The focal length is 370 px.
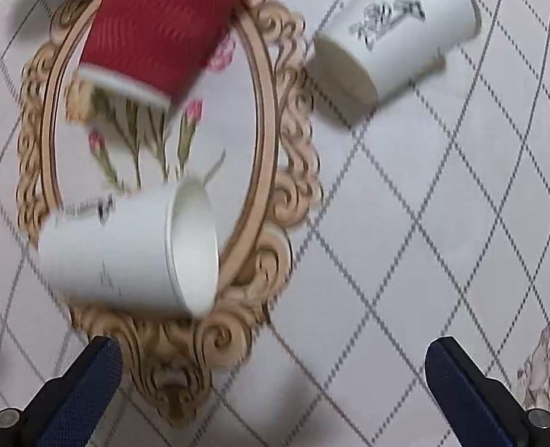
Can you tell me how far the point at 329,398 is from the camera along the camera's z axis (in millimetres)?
222

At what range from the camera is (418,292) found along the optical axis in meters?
0.223

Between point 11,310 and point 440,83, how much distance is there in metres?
0.352

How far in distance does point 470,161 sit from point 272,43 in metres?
0.154

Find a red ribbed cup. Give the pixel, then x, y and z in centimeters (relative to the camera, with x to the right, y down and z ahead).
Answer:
[172, 4], at (-5.1, -11.1, 15.6)

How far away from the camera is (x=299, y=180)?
221 mm

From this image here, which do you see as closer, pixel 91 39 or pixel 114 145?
pixel 91 39

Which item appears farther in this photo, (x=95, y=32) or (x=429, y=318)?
(x=429, y=318)

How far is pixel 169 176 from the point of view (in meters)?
0.219

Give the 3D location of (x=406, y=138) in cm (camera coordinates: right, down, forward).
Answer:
(8.5, -5.6, 22.2)

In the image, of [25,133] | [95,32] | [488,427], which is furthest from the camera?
[25,133]

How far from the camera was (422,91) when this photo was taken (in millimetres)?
222

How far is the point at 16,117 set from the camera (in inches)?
8.52

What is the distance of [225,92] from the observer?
220 mm

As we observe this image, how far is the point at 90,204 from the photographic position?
17.5 centimetres

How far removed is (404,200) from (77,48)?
253 millimetres

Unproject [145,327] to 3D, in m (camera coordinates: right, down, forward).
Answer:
(-0.083, 0.067, 0.219)

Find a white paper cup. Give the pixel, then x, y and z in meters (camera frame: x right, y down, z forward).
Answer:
[134,247], at (-0.062, 0.010, 0.152)

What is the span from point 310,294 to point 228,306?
0.168ft
